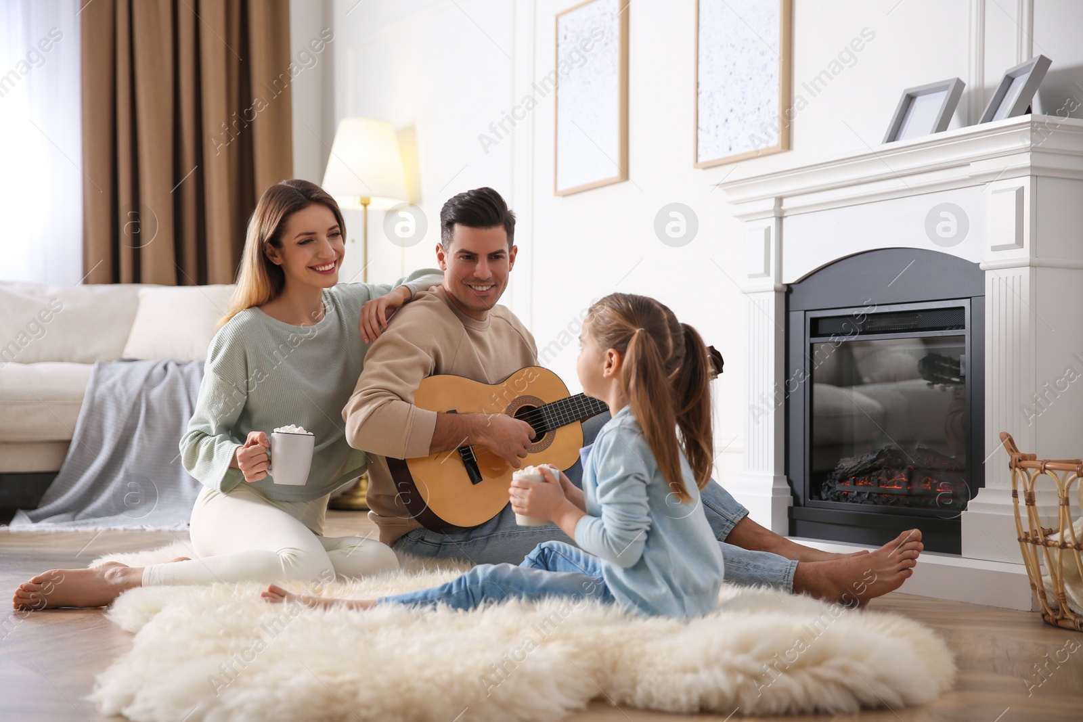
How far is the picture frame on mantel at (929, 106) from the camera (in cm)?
218.9
